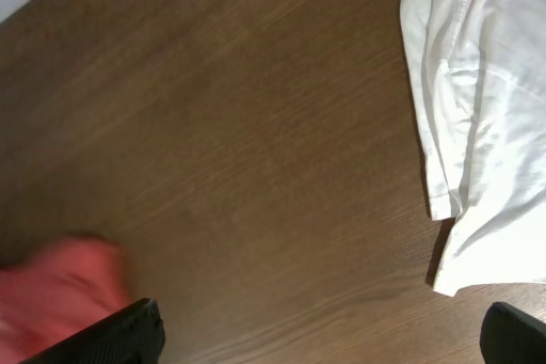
Give the along-axis distance from the fingertip plane to the red fabric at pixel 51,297. No need to be exact.
Answer:
About 8 inches
The gripper tips — how far from the white cloth at pixel 540,79? No need to be exact.
Answer:
About 11 inches
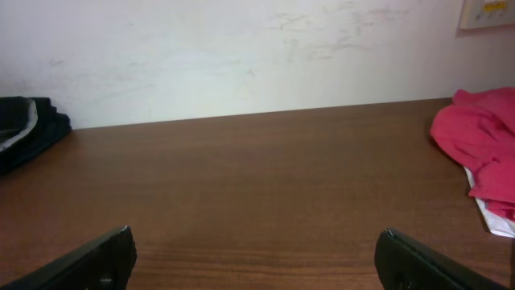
Give the along-axis distance from the fingertip plane to the white cloth at pixel 501,225. No need to be exact.
Answer:
About 6 inches
